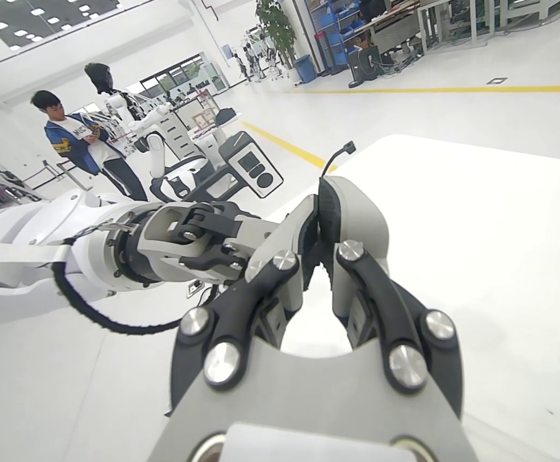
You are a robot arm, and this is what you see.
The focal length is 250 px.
Operator: Depth reading at the table at <494, 229>? [mm] Tell me briefly.
Robot: Approximately 321 mm.
Operator: Give an estimate of the distance between the table at <494, 229> and the spot at <546, 137>. [mm] Answer in a sentence.
Robot: I get 1605 mm.
Operator: So how far away from us is the spot at <377, 452> in this picture? [mm] Answer in a sentence.
Robot: That's 51 mm.
Operator: Give me the range from the camera to the spot at <472, 253>. [mm] Answer in a sentence.
Robot: I'd estimate 318 mm.
Operator: Using depth, how far is the spot at <413, 322> from the spot at <408, 39>? [mm] Tell me briefly.
Robot: ~4335 mm
Operator: From the spot at <472, 253>, how far is the spot at <281, 161>? [mm] Tell me briefly.
Robot: approx 2411 mm
